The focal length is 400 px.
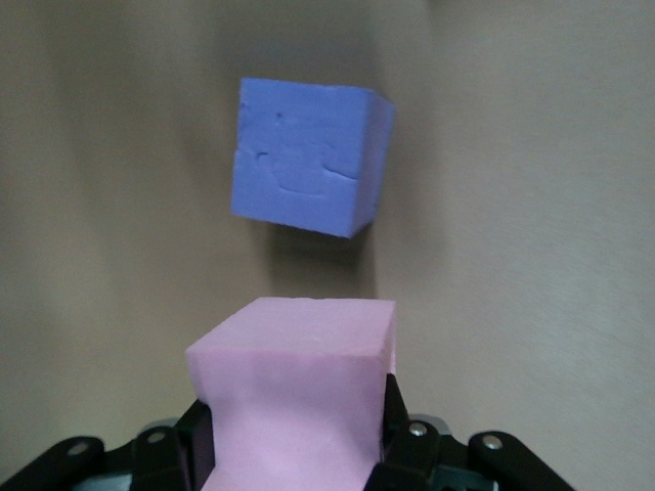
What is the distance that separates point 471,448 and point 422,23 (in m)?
0.190

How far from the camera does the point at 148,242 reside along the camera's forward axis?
0.277 metres

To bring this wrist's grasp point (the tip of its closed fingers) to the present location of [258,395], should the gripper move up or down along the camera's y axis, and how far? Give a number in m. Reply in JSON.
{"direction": "up", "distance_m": 0.018}

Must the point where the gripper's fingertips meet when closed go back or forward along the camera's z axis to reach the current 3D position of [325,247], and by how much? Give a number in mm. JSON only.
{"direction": "forward", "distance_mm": 73}

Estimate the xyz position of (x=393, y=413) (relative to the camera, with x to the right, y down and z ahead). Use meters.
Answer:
(0.020, 0.052, 0.124)

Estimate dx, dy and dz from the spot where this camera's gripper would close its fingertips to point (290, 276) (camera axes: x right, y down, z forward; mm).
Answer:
(-14, -41, 84)

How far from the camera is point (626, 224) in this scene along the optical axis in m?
0.188

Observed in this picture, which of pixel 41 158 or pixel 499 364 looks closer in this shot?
pixel 499 364

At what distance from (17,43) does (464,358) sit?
1.200ft

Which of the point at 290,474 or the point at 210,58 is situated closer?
the point at 290,474

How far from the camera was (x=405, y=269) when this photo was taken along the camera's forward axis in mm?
225

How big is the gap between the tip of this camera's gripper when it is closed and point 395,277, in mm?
90

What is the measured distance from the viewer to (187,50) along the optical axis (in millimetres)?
239

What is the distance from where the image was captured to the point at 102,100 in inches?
10.43

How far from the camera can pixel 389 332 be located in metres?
0.138

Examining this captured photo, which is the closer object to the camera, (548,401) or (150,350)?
(548,401)

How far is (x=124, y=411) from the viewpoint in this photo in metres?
0.320

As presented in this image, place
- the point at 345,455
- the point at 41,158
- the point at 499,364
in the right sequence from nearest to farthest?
the point at 345,455, the point at 499,364, the point at 41,158

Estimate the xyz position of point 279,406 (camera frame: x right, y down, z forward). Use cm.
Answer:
(-1.4, 4.5, 11.1)

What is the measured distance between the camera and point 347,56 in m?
0.211

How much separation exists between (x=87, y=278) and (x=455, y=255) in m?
0.270

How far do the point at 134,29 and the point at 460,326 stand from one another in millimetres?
268

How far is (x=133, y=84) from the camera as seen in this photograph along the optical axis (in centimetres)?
25.5

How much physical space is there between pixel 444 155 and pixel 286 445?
15.8cm

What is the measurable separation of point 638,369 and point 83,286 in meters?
0.365

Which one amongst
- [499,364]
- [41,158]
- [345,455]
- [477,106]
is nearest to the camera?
[345,455]

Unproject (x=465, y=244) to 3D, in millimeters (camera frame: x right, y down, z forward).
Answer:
(73, -1, 212)
